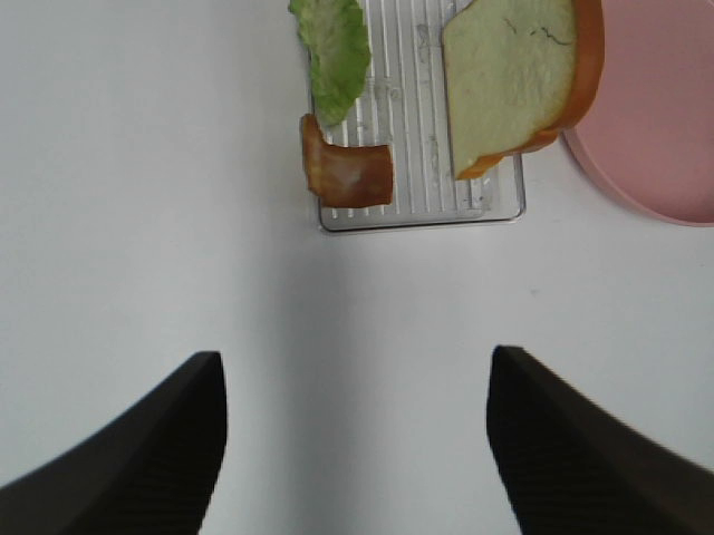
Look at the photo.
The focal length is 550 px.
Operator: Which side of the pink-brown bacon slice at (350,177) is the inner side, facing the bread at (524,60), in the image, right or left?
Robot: right
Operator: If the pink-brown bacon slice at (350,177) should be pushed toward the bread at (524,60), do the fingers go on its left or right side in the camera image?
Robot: left
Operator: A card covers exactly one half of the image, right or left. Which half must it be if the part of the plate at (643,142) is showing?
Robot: left
